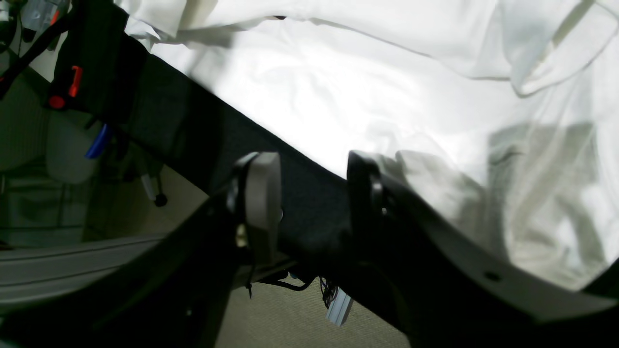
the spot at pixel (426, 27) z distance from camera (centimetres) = 17.4
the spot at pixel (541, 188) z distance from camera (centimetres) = 14.4
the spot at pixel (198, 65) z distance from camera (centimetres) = 28.7
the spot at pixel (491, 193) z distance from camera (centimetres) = 15.3
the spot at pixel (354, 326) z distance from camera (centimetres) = 96.0
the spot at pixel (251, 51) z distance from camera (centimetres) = 24.8
